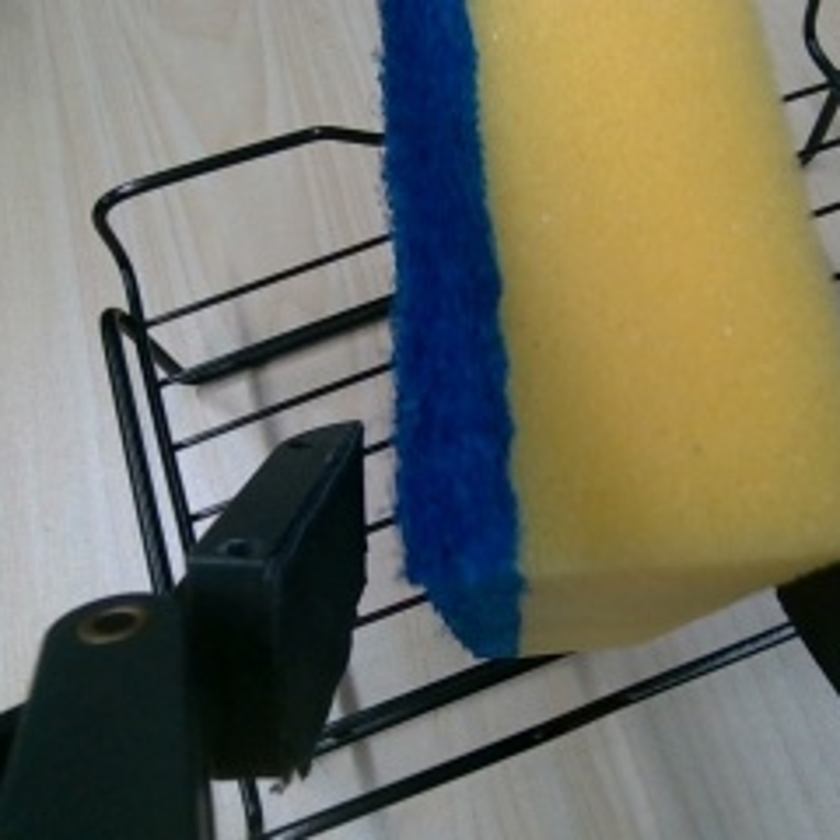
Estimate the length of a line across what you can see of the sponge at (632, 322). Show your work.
Real span ≈ 3.5 cm
Edge pixels: (394, 331), (838, 315)
Span in the image = sqrt((838 - 394)^2 + (331 - 315)^2) = 444 px
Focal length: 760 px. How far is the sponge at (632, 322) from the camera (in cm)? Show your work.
Distance from the camera = focal length * real span / span in the image = 760 * 3.5 / 444 = 6.0 cm
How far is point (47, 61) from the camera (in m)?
0.274
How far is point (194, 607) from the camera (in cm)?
6.9
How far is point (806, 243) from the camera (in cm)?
6.2
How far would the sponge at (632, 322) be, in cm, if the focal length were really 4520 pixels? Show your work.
Distance from the camera = focal length * real span / span in the image = 4520 * 3.5 / 444 = 35.6 cm
